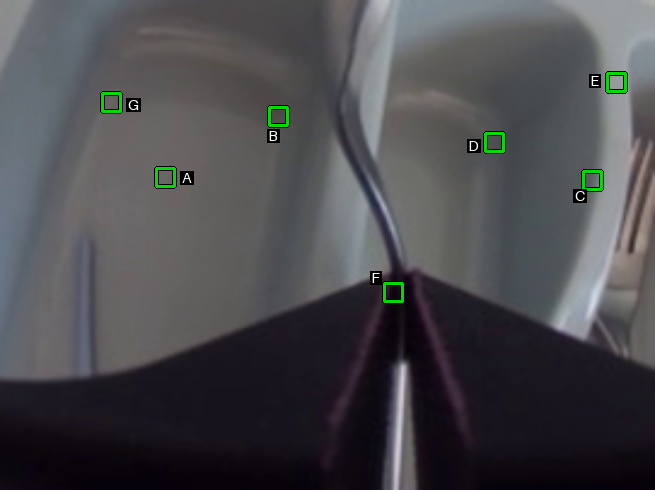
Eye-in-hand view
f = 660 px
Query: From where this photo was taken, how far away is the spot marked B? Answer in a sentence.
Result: Seen from the camera, the spot marked B lies at a depth of 19.5 centimeters.
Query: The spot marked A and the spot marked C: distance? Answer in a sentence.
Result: Measured point to point, the spot marked A and the spot marked C are 11.7 centimeters apart.
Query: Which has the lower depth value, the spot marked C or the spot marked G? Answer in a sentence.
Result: The nearer to the camera, of the spot marked C and the spot marked G, is the spot marked C.
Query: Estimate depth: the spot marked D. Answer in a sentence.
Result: The spot marked D has a depth from the camera of 20.0 centimeters.
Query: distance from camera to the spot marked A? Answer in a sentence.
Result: The distance from the camera to the spot marked A comes out to 18.6 centimeters.
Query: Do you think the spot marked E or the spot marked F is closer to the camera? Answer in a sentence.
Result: Weighing the spot marked E against the spot marked F for camera distance, the nearer is the spot marked F.
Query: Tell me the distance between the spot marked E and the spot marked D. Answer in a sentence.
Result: distance from the spot marked E to the spot marked D is roughly 5.2 centimeters
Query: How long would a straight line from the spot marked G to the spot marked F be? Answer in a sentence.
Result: The Euclidean distance from the spot marked G to the spot marked F measures 12.5 centimeters.
